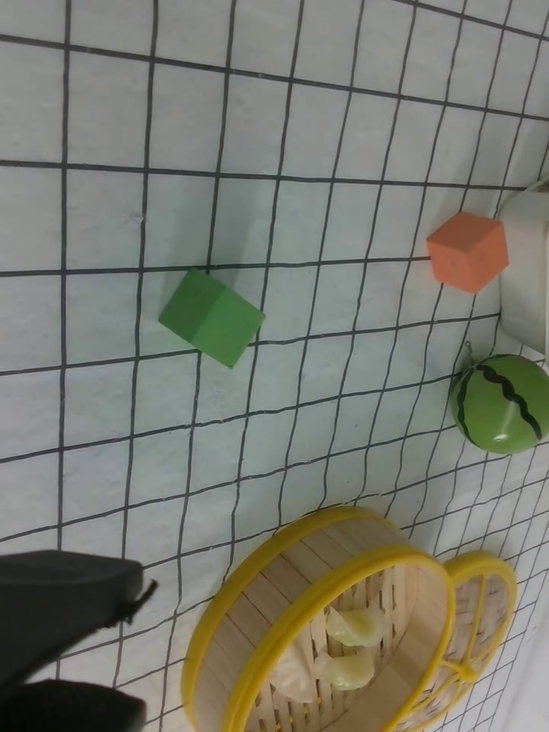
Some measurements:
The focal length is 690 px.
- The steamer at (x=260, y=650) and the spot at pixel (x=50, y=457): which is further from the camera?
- the steamer at (x=260, y=650)
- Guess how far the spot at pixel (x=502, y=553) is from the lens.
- 78.3 cm
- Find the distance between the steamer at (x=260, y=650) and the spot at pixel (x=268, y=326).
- 20.8 cm
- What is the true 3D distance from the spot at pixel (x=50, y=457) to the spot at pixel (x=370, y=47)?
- 28.5 cm
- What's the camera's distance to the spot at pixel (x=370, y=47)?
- 38.7 cm
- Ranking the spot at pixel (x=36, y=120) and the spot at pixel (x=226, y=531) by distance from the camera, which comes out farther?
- the spot at pixel (x=226, y=531)
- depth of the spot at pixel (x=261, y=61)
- 35.0 cm
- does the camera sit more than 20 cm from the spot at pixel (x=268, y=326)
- yes
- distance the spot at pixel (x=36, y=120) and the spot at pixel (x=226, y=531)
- 29.4 cm
